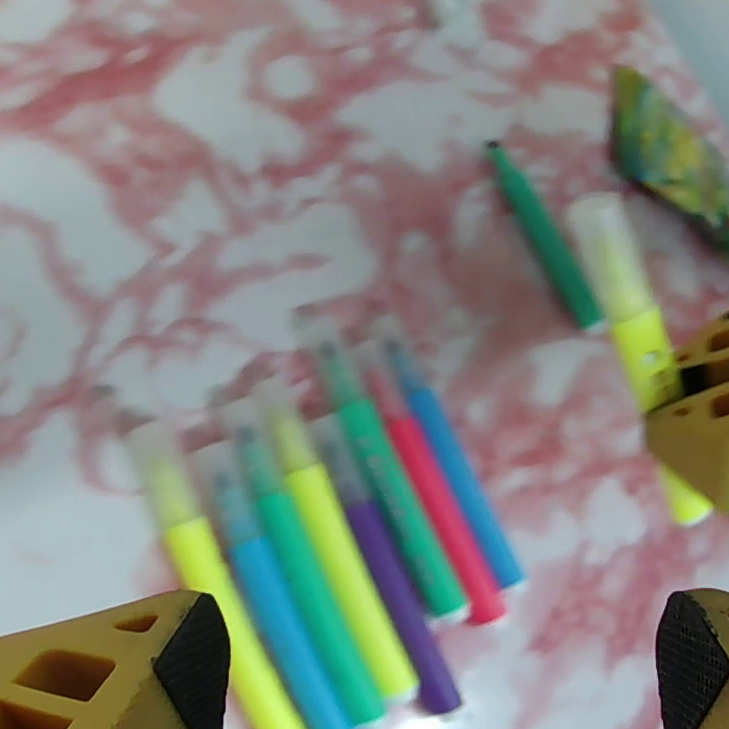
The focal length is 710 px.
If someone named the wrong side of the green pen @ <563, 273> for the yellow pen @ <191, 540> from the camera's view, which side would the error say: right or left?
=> right
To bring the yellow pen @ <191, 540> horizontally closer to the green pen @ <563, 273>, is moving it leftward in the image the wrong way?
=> yes
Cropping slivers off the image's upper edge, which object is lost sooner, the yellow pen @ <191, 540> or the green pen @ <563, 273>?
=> the green pen
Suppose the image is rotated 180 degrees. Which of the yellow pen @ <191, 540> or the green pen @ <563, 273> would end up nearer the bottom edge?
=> the green pen
